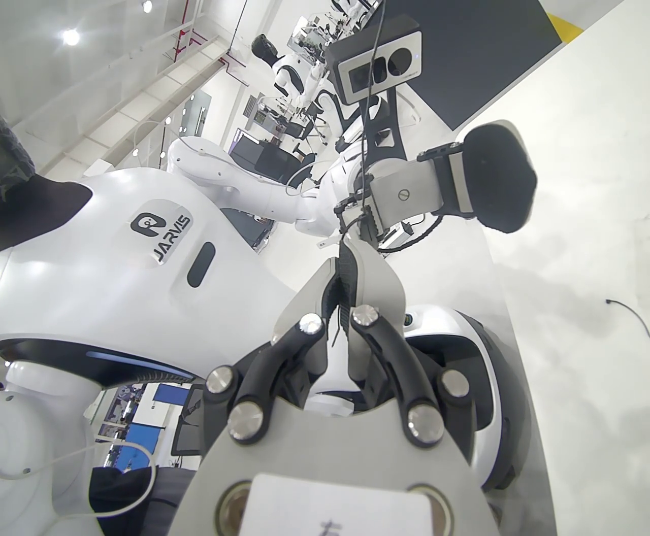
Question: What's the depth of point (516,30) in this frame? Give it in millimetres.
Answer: 1152 mm

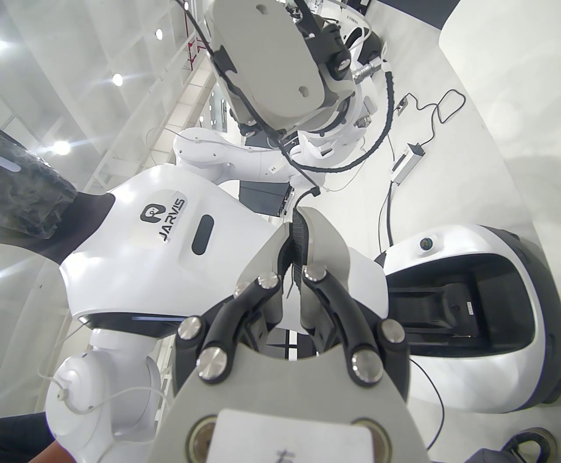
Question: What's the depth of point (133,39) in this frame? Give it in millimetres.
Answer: 3698 mm

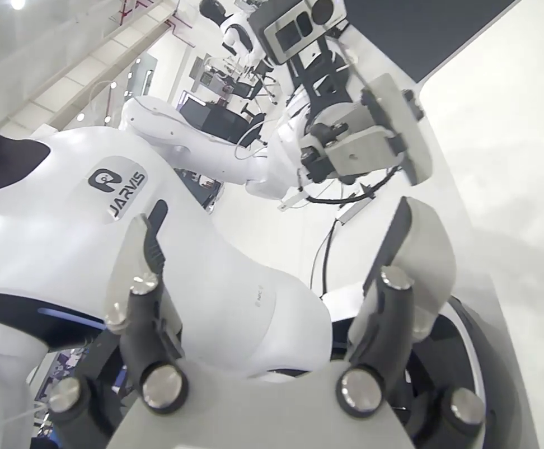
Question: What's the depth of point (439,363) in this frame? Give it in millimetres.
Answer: 699 mm

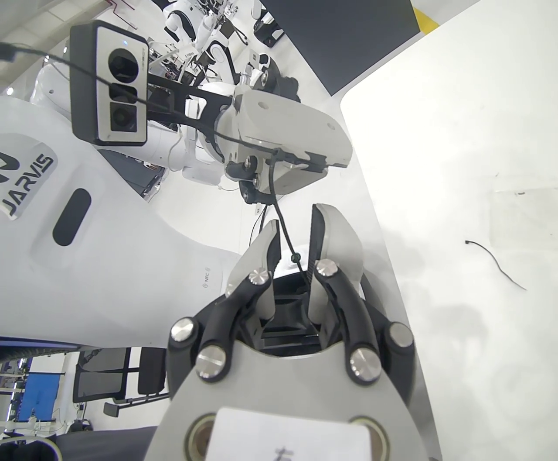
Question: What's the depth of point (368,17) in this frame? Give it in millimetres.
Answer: 1218 mm

